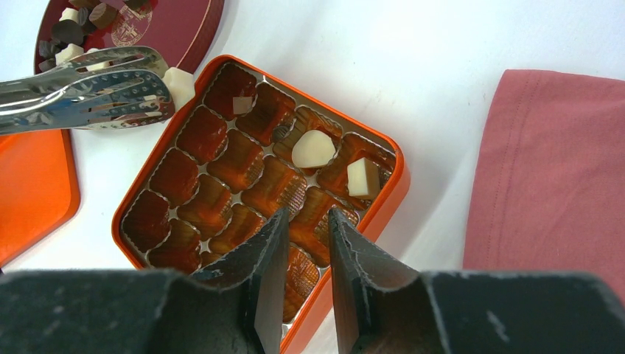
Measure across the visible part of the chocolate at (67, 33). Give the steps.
True span ~ 3.1 cm
Opposite edges: (67, 20), (67, 43)
Span in the image = 43 - 20 = 23 px
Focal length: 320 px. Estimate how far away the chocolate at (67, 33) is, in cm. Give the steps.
Depth = focal length * true span / span in the image = 320 * 3.1 / 23 = 43.1 cm
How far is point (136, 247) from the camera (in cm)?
25.9
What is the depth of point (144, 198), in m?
0.27
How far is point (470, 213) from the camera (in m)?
0.22
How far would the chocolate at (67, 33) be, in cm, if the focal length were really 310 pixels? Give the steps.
Depth = focal length * true span / span in the image = 310 * 3.1 / 23 = 41.8 cm
